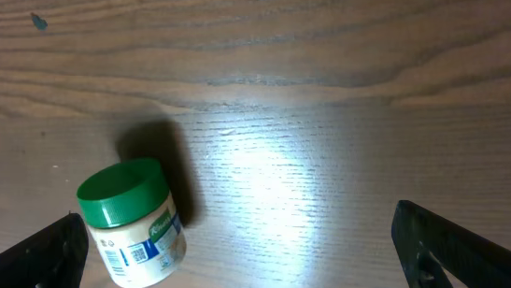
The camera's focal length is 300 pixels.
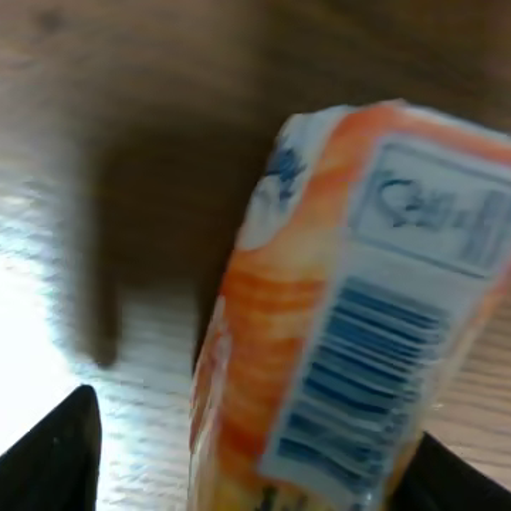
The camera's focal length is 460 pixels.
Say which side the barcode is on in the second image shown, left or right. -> Right.
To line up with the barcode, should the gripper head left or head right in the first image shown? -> Left.
